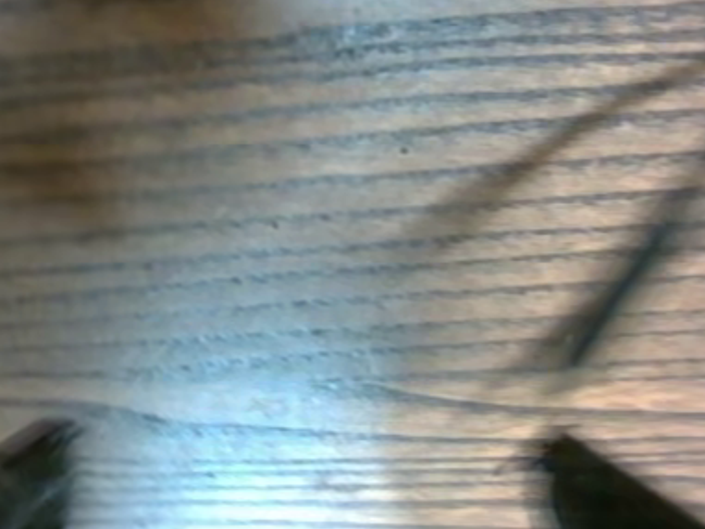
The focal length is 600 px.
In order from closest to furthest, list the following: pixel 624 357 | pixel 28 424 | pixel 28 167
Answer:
pixel 28 167, pixel 28 424, pixel 624 357

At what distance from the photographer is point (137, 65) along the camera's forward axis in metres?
0.11

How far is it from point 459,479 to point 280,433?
2.03 inches

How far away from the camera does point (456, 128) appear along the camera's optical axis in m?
0.12

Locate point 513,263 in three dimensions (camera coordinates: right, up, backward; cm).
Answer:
(3.7, 0.0, -14.0)

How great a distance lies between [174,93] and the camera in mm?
112

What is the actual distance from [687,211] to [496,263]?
0.05m

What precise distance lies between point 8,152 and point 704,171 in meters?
0.15

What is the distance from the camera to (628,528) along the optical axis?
73 mm

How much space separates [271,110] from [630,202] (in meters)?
0.08

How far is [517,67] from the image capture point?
12.2 centimetres

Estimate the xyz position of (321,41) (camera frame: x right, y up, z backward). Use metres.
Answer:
(-0.006, 0.043, -0.113)

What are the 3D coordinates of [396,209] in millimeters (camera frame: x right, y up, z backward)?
(9, 12, -130)

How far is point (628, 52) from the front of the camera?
0.12m

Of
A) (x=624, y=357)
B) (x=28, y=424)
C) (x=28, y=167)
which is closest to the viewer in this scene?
(x=28, y=167)

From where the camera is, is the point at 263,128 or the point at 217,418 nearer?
the point at 263,128

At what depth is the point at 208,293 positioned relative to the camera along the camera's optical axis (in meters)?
0.13

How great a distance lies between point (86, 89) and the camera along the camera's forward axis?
0.11m

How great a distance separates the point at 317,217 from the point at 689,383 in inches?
4.37

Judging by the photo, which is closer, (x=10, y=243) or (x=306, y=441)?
(x=10, y=243)

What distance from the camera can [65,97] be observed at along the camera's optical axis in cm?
10.8

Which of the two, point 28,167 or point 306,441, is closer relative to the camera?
point 28,167

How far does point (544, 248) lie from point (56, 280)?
0.11m
